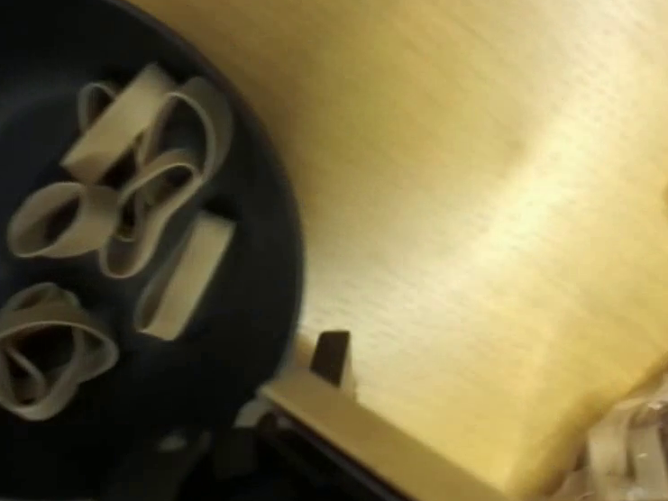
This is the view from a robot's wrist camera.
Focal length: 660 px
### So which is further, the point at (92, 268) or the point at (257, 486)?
The point at (92, 268).

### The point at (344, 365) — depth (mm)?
Roughly 139 mm.

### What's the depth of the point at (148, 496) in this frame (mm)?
Roughly 93 mm.

